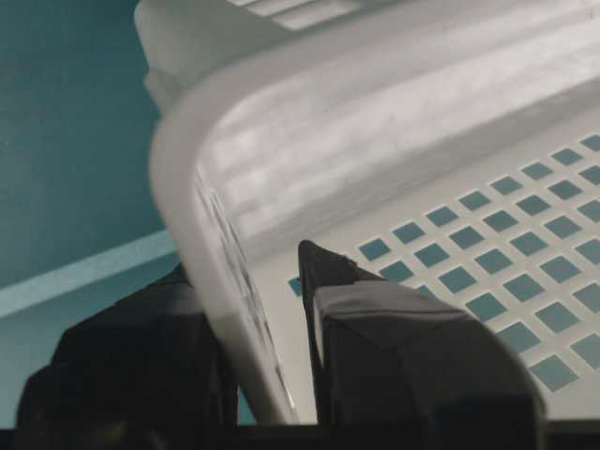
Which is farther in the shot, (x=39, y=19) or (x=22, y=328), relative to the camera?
(x=22, y=328)

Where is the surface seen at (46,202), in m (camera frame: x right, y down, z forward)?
(-0.102, -0.009, 0.252)

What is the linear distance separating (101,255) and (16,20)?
0.105 metres

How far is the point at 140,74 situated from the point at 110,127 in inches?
1.01

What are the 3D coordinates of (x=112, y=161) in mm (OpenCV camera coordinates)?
(-75, -26, 255)

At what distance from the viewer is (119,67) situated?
24.0 cm

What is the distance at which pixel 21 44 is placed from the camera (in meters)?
0.224

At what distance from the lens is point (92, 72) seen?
0.238 meters

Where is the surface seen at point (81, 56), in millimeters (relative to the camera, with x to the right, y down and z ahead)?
(-81, -66, 234)

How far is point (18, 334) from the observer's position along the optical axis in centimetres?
27.8

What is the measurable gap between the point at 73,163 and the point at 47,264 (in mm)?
49

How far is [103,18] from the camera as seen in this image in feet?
0.756

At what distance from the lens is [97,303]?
11.01 inches

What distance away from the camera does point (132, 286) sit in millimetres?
283

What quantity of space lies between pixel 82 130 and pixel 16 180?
0.034 metres

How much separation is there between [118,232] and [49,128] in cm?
5.5

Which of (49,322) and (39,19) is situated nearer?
(39,19)

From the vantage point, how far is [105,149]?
0.826 ft

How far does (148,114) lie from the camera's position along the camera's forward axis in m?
0.252
